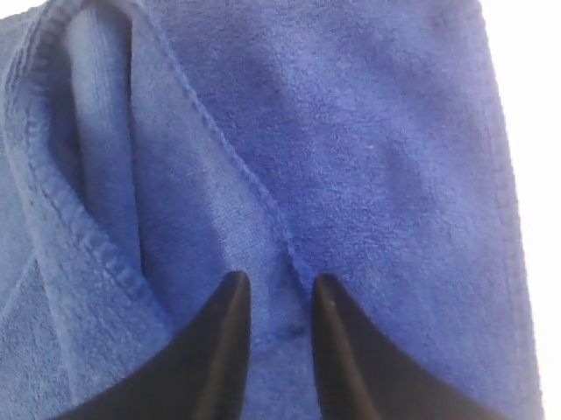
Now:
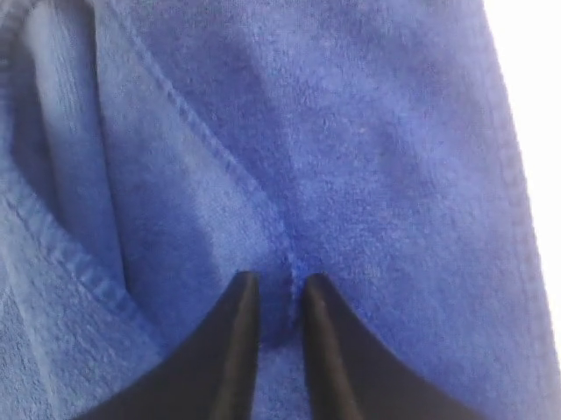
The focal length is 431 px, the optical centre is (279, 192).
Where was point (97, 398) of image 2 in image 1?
[113, 375]
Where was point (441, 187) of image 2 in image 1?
[440, 203]
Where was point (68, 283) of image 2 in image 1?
[94, 268]
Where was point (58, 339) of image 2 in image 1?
[81, 319]
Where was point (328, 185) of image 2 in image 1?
[336, 194]
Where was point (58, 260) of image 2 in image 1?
[86, 247]
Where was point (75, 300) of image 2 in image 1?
[99, 285]
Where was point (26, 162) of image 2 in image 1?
[61, 157]
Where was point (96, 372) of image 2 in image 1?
[114, 351]
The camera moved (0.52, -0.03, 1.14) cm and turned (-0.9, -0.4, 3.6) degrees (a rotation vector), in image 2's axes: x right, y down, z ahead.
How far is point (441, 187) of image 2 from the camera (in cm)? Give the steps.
Match in image 1: (440, 203)
Lens distortion: small
With the camera's turn undone = (440, 203) rotated by (0.9, 0.4, -3.6) degrees = (444, 186)
Parallax in x = 444 − 441 = 3 px, too small to triangulate
Depth by eye ≈ 11.6 cm
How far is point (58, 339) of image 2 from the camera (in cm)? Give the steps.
Match in image 1: (81, 319)
Lens distortion: small
With the camera's turn undone = (81, 319) rotated by (0.9, 0.4, -3.6) degrees = (94, 323)
Parallax in x = 94 − 58 = 36 px
Pixels from centre = 94 − 279 = -185 px
Depth = (focal length × move right − pixels from centre × move ahead) ÷ parallax = (431 × 0.52 − (-185) × 1.14) ÷ 36 = (224.12 − (-210.9)) ÷ 36 = 435.02 ÷ 36 = 12.1 cm
